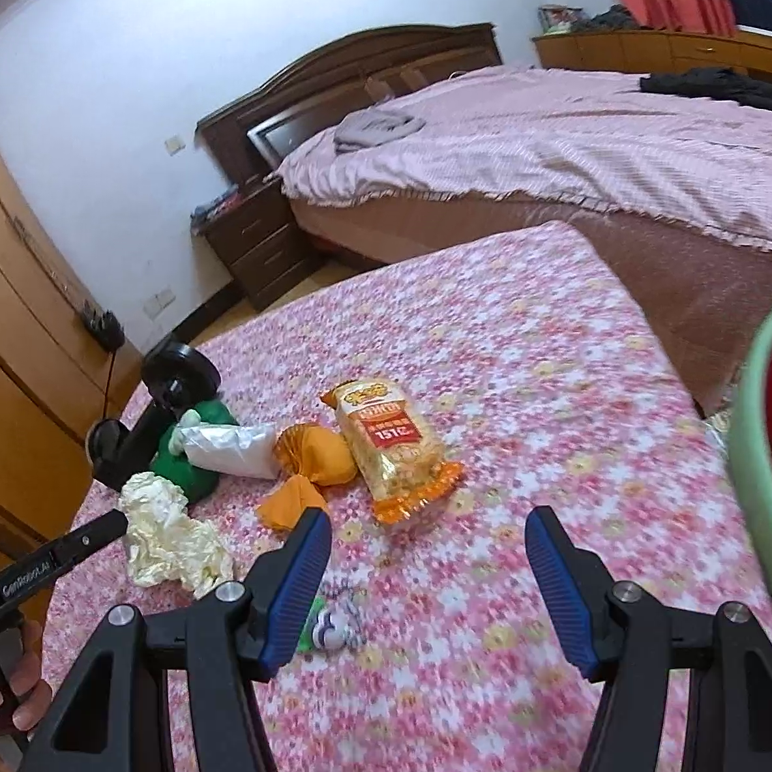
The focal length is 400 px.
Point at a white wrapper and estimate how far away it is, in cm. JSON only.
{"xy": [169, 546], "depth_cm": 18.6}
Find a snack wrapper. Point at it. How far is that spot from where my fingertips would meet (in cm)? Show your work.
Where the fingertips would meet: pixel (429, 522), depth ≈ 12.9 cm
Snack wrapper: pixel (397, 452), depth ≈ 19.2 cm
Ahead = object depth − fingertip depth = 19.2 − 12.9 = 6.3 cm
Right of the fingertips ≈ -1.5 cm
Down from the fingertips ≈ -1.7 cm
Straight-line distance = √(ahead² + right² + down²) = √(6.3² + (-1.5)² + (-1.7)²) = 6.7 cm
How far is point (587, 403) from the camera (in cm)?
19.8
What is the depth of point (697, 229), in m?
0.426
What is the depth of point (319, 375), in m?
0.301
